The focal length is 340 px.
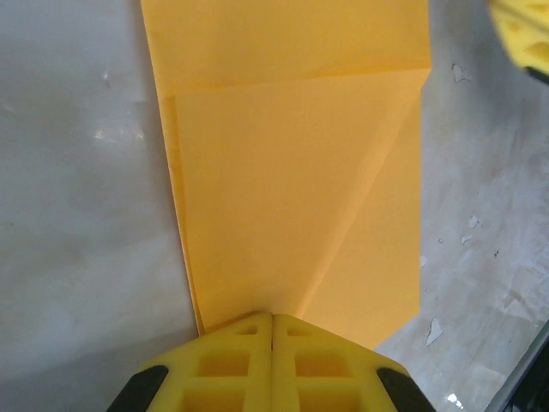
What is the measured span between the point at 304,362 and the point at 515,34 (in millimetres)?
118

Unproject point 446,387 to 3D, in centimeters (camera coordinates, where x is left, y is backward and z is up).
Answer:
(-9.5, -17.8, -9.5)

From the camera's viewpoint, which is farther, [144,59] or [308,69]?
[308,69]

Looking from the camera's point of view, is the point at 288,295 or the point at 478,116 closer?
the point at 288,295

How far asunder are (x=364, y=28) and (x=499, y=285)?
183 millimetres

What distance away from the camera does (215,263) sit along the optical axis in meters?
0.080

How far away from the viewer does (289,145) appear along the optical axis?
87 millimetres

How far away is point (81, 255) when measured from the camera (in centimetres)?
6.3

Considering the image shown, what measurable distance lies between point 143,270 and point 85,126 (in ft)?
0.100

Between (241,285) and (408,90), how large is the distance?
0.086 meters

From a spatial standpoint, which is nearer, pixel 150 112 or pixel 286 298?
pixel 150 112

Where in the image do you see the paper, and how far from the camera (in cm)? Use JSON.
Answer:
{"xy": [292, 172], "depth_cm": 8.8}

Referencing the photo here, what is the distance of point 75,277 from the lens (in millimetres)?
64

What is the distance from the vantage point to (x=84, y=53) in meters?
0.059

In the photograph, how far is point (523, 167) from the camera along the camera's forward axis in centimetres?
19.7

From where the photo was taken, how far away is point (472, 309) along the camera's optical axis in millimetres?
183

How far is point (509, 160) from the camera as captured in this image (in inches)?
7.20

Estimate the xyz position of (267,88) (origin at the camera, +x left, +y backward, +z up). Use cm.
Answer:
(0.0, -8.0, 2.8)
